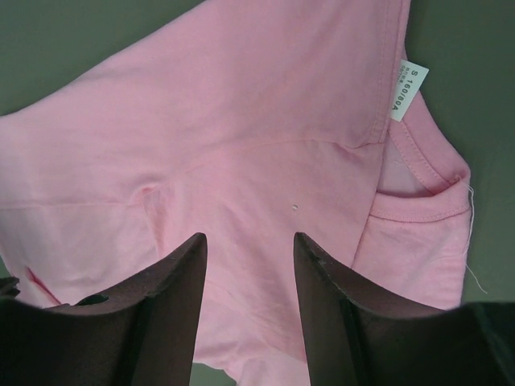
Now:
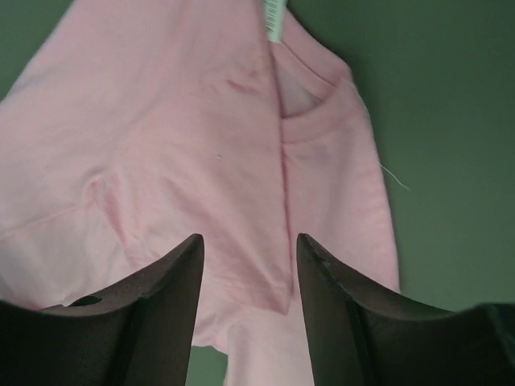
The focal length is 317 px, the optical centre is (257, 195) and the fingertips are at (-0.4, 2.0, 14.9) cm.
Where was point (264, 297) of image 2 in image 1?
[298, 348]
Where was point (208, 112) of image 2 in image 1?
[299, 164]
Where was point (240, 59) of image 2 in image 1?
[355, 127]
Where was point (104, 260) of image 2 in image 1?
[131, 259]
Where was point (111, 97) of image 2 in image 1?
[193, 115]
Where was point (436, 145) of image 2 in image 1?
out of view
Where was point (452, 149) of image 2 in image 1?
out of view
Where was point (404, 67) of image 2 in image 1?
out of view
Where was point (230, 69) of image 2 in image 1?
[341, 133]
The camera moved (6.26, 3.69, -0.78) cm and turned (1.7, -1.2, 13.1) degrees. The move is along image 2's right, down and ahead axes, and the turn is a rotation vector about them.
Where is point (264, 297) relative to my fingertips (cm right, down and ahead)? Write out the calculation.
Same point in image 1: (298, 348)
Lens distortion: small
Without the rotation = (298, 348) rotated by (-1.7, 1.2, -13.1) degrees = (341, 346)
Shift in x = 341 - 264 = 77 px
Pixels from centre = 341 - 257 = 84 px
Depth = (focal length * move right - pixels from centre * move ahead) / shift = (317 * 6.26 - 84 * (-0.78)) / 77 = (1984.42 - (-65.52)) / 77 = 2049.94 / 77 = 26.6 cm
Right of the camera = (x - centre x) * depth / focal length = (264 - 257) * 26.6 / 317 = 0.6 cm
Down from the camera = (y - centre y) * depth / focal length = (297 - 195) * 26.6 / 317 = 8.6 cm
From the fingertips = (right, down, depth) - fingertips = (0.6, 8.6, 26.6) - (-0.4, 2.0, 14.9) = (1.0, 6.6, 11.7) cm
If I closed now, would that point be between the fingertips? no
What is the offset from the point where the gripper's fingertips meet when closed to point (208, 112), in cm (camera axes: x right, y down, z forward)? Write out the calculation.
Same point in image 1: (299, 164)
Lens distortion: small
Without the rotation = (299, 164) rotated by (-1.7, 1.2, -13.1) degrees = (299, 164)
Shift in x = 299 - 208 = 91 px
Pixels from centre = 299 - 257 = 42 px
Depth = (focal length * move right - pixels from centre * move ahead) / shift = (317 * 6.26 - 42 * (-0.78)) / 91 = (1984.42 - (-32.76)) / 91 = 2017.18 / 91 = 22.2 cm
Right of the camera = (x - centre x) * depth / focal length = (208 - 257) * 22.2 / 317 = -3.4 cm
Down from the camera = (y - centre y) * depth / focal length = (112 - 195) * 22.2 / 317 = -5.8 cm
From the fingertips = (right, down, depth) - fingertips = (-3.4, -5.8, 22.2) - (-0.4, 2.0, 14.9) = (-3.0, -7.8, 7.3) cm
If I closed now, would that point be between the fingertips? no
